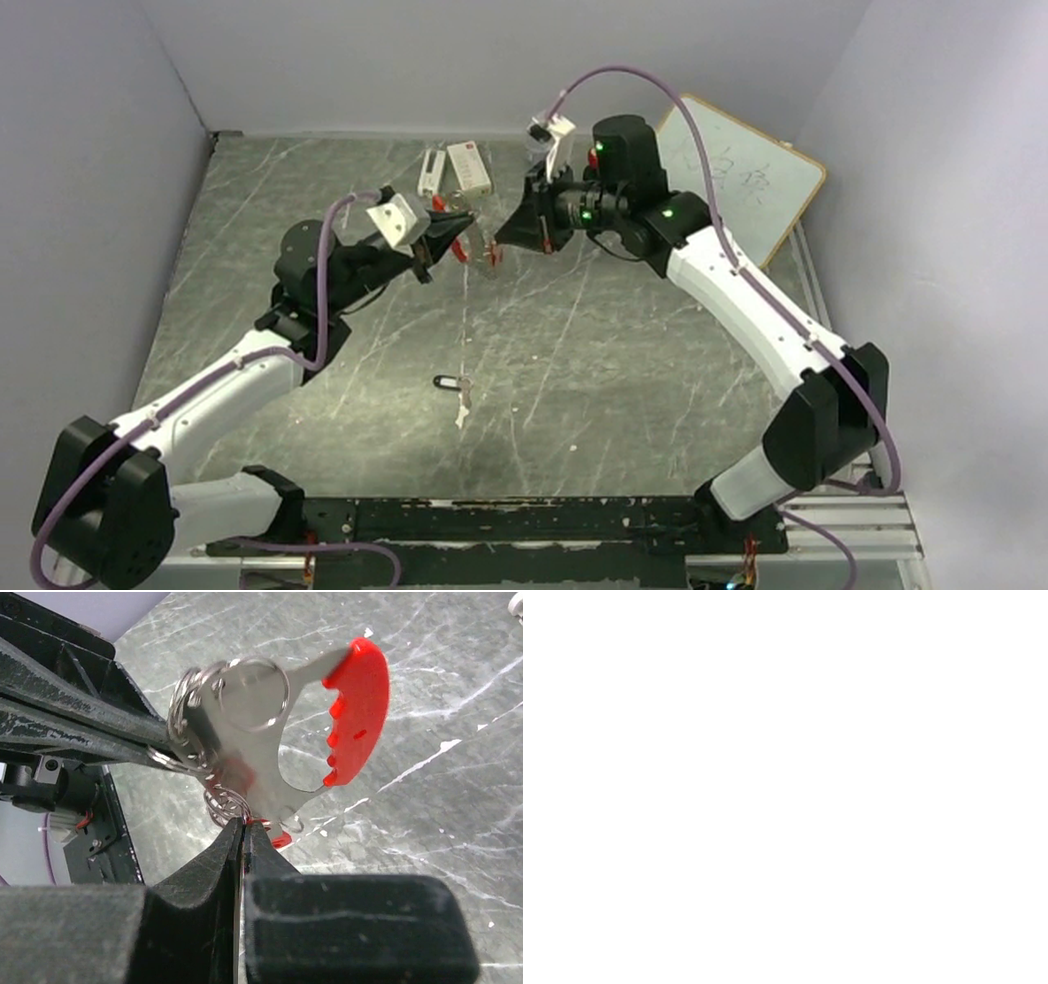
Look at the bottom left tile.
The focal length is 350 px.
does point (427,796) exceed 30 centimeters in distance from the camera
Yes.

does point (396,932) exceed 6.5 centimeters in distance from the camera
No.

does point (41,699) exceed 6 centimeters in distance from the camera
Yes.

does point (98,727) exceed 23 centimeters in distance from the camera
No.

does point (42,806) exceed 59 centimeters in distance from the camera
No.

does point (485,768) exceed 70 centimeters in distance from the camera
No.

